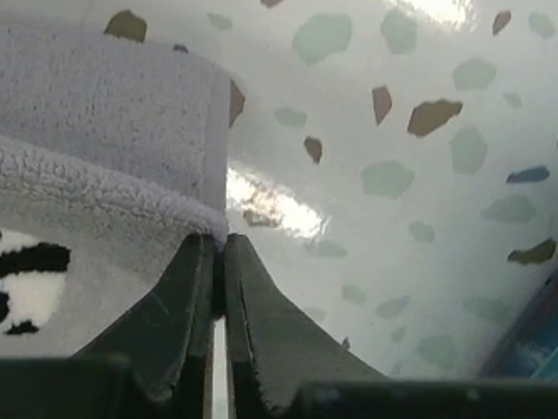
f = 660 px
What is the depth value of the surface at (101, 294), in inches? about 9.5 in
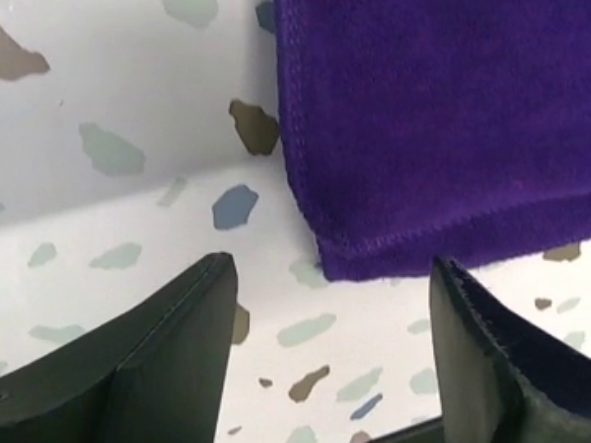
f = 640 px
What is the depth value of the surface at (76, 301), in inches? about 7.5 in
